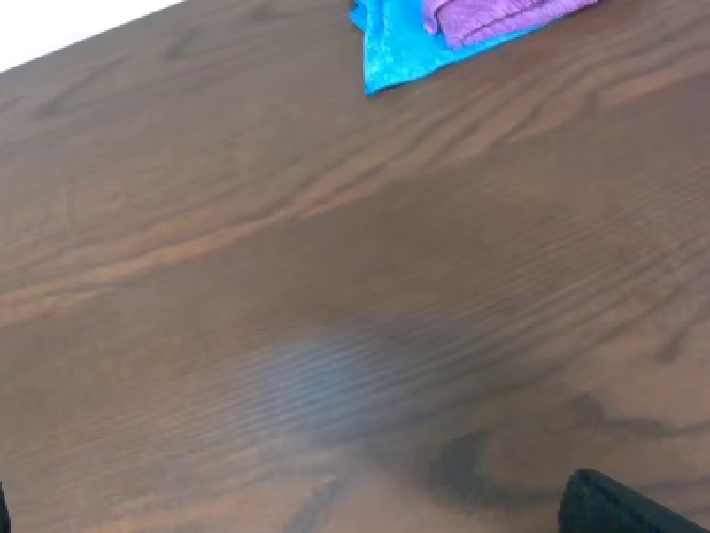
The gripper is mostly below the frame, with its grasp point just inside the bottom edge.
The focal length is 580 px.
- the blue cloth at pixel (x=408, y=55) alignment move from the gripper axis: right by 10.2 centimeters; up by 6.1 centimeters
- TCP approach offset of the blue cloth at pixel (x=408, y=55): 41.8 centimeters
